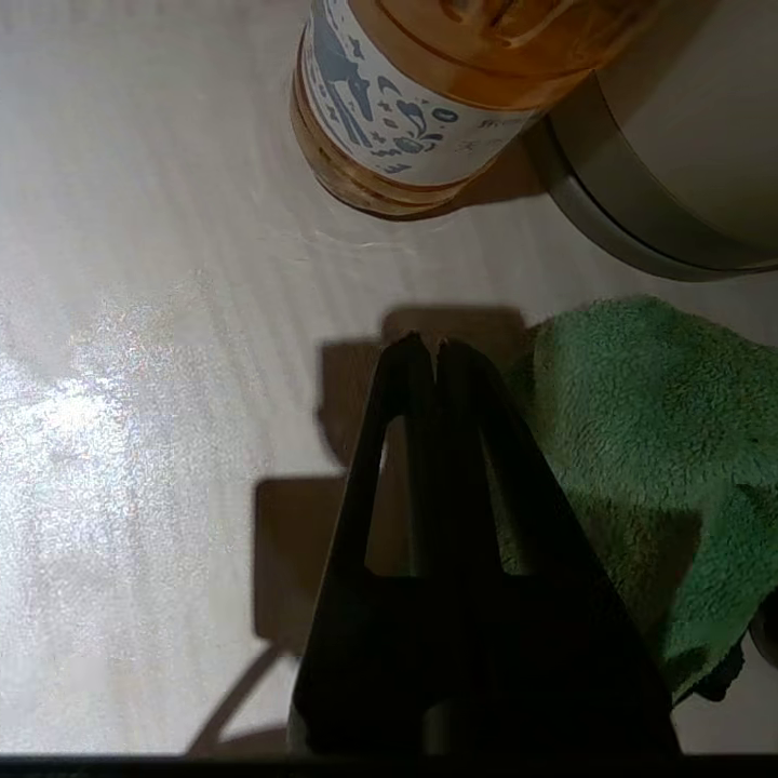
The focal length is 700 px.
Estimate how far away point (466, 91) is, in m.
0.15
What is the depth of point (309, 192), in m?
0.24
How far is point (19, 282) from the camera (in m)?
0.21
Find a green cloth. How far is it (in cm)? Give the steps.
Position in the image: (686, 419)
Opposite edges: (621, 299), (776, 586)
Apparent size = sqrt((776 - 621)**2 + (586 - 299)**2) = 326 px
Physical size ~ 8.3 cm
Distance = focal length * physical size / apparent size = 700 * 8.3 / 326 = 17.8 cm
